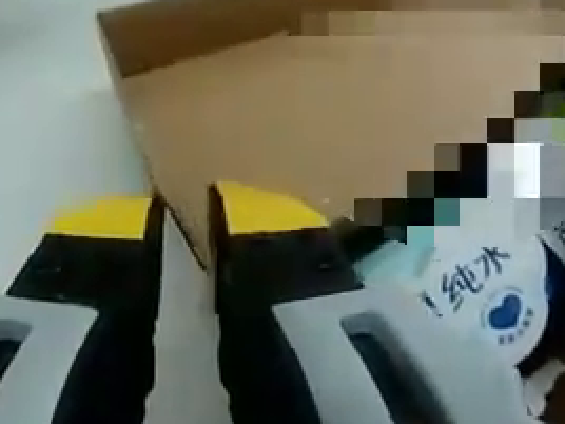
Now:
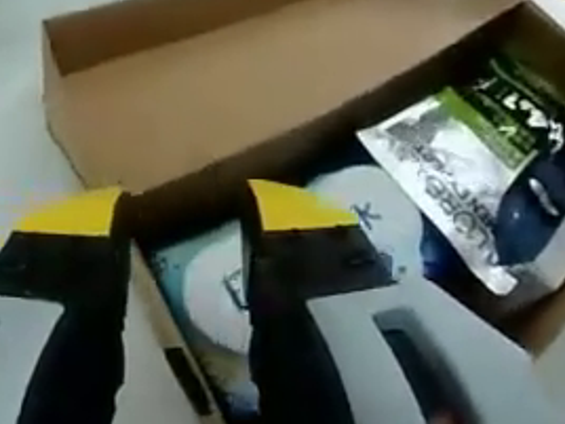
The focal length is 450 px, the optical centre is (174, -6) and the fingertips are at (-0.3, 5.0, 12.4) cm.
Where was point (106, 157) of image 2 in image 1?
[174, 166]
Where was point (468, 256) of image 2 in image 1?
out of view
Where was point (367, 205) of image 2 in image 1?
[493, 241]
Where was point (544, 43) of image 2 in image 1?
out of view
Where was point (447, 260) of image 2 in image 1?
out of view
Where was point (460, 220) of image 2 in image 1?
out of view
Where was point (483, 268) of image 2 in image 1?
out of view
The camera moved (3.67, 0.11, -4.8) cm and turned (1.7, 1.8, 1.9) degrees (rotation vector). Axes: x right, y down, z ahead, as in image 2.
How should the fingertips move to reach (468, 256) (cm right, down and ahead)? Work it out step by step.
Match in image 1: out of view, so can't triangulate
Depth: about 13.9 cm
Right of the camera: about 12.8 cm
Down from the camera: about 11.4 cm
Offset = (right, down, depth) - fingertips = (12.8, 11.4, 13.9) - (-0.3, 5.0, 12.4) = (13.1, 6.4, 1.5) cm
Between the fingers? no
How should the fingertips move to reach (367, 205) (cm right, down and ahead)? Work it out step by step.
Match in image 1: (493, 241)
Lens distortion: too large to triangulate
Depth: about 17.2 cm
Right of the camera: about 8.7 cm
Down from the camera: about 9.5 cm
Offset = (right, down, depth) - fingertips = (8.7, 9.5, 17.2) - (-0.3, 5.0, 12.4) = (9.0, 4.5, 4.8) cm
Between the fingers? no
